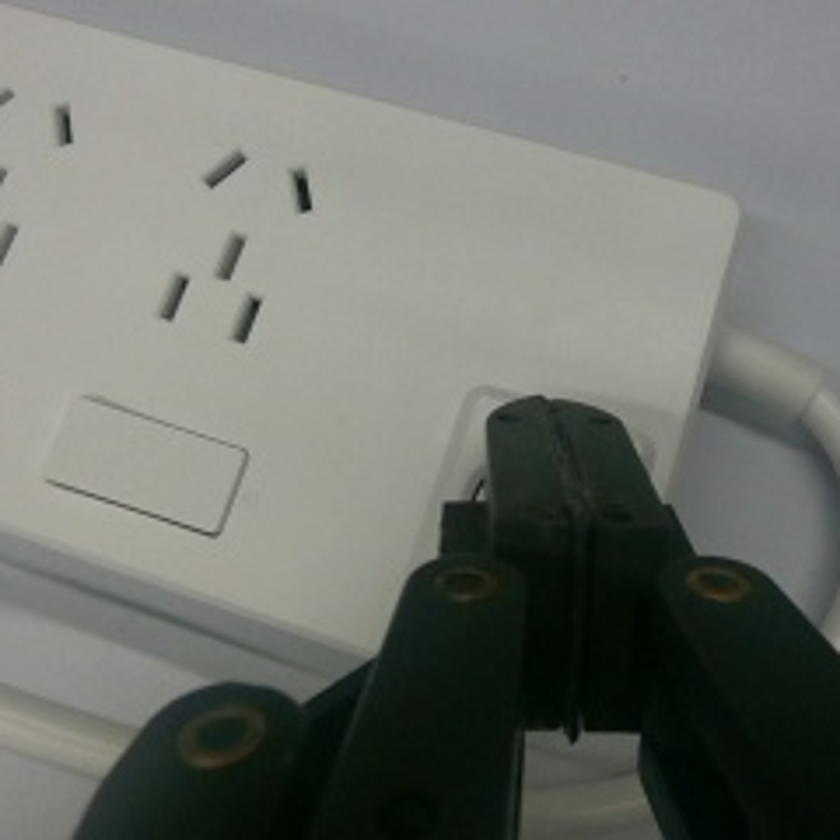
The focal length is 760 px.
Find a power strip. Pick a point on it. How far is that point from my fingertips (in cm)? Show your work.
Where the fingertips would meet: at (538, 463), depth ≈ 11.2 cm
Power strip: at (155, 288), depth ≈ 12.1 cm
Ahead = object depth - fingertip depth = 12.1 - 11.2 = 0.9 cm
Right of the fingertips ≈ -6.0 cm
Down from the fingertips ≈ -2.7 cm
Distance = √(ahead² + right² + down²) = √(0.9² + (-6.0)² + (-2.7)²) = 6.6 cm
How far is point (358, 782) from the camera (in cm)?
5.0
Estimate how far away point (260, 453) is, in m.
0.114
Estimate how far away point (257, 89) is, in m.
0.128
